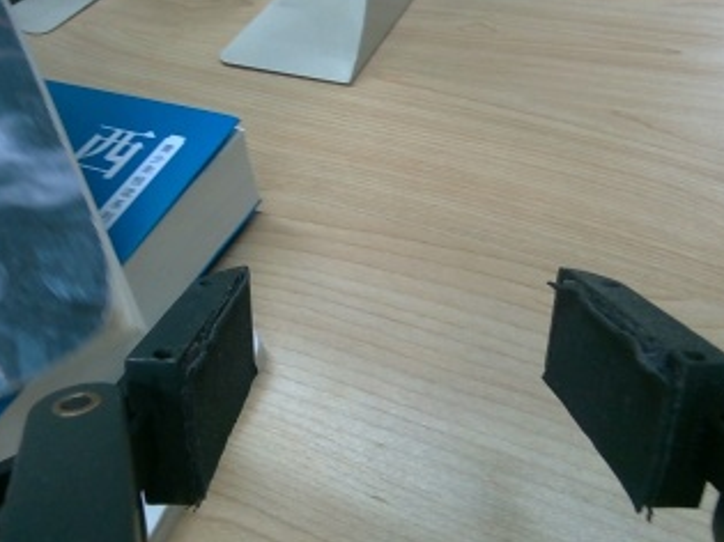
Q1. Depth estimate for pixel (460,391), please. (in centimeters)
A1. Roughly 15.6 cm.

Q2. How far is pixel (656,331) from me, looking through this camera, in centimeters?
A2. I'd say 7.1 cm.

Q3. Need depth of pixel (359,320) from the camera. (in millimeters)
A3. 174 mm.

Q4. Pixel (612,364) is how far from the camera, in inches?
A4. Looks like 3.1 in.

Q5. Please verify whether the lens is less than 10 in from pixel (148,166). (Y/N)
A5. Y

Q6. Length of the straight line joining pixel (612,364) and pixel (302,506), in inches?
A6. Just about 3.9 in.

